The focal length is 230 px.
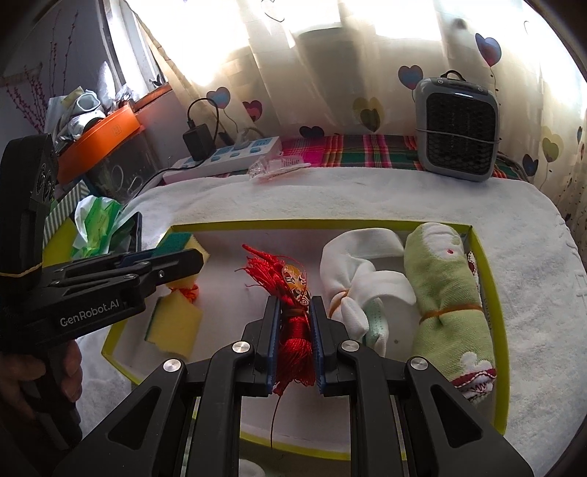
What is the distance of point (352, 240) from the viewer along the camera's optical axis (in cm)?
14.7

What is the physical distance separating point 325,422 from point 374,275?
91 millimetres

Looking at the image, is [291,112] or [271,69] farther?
[291,112]

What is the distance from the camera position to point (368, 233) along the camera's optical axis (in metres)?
0.146

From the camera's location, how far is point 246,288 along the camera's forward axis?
179 millimetres

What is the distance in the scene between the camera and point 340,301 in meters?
0.123

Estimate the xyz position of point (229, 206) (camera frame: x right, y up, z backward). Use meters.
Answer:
(-0.078, 0.051, -0.274)

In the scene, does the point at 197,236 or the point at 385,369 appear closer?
the point at 385,369

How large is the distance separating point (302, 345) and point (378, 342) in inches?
1.38

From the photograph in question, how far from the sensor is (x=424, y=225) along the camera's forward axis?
0.125 metres

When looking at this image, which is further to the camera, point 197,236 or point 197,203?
point 197,203

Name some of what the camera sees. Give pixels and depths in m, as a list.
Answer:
- red tassel (295, 330): 0.104 m
- rolled green towel (444, 294): 0.096 m
- green plastic bag (97, 224): 0.307 m

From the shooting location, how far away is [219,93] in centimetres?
33.1

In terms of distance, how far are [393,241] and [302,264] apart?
0.075m

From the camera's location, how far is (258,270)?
13.7 cm

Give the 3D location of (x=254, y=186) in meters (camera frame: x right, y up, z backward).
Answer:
(-0.050, 0.080, -0.292)

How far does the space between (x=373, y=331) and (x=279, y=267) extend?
0.214 ft

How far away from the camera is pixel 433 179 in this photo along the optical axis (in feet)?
0.781
